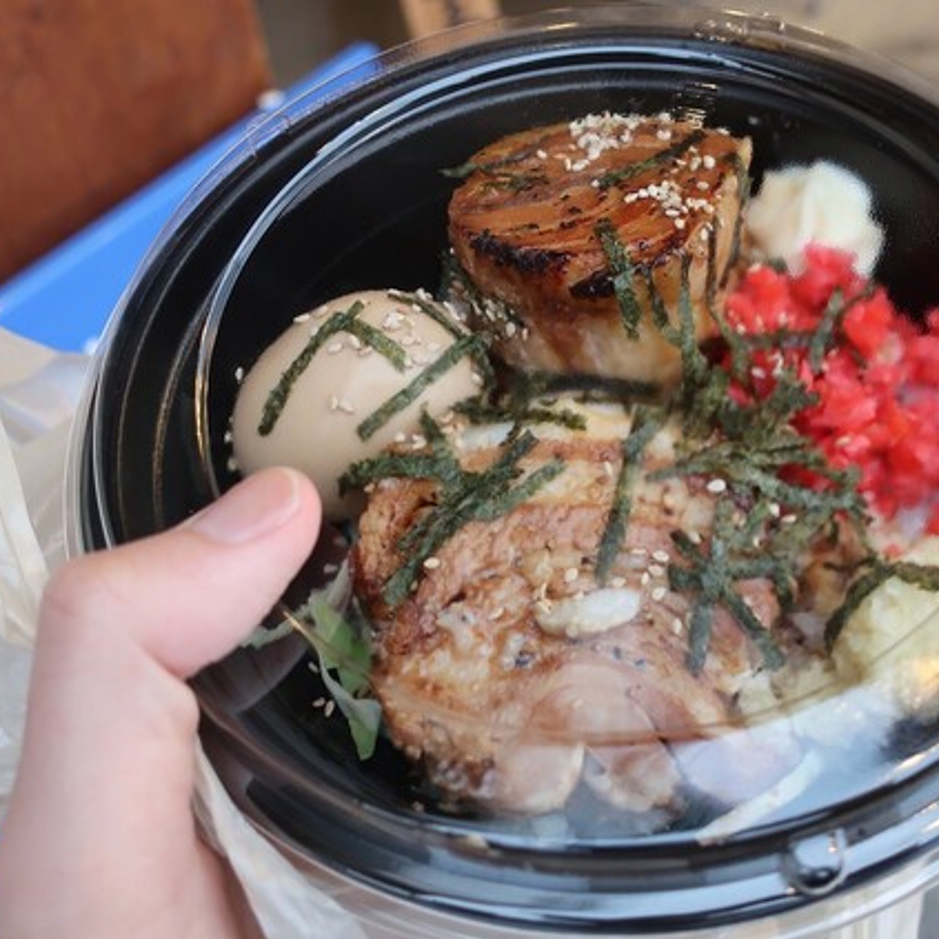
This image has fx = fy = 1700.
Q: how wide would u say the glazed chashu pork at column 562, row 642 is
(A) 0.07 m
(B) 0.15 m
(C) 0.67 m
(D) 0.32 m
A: (A) 0.07 m
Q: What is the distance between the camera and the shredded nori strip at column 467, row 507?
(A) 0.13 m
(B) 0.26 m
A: (B) 0.26 m
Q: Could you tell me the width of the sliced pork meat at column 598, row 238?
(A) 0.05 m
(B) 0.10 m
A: (A) 0.05 m
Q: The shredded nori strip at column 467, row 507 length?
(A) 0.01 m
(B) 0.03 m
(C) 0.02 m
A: (B) 0.03 m
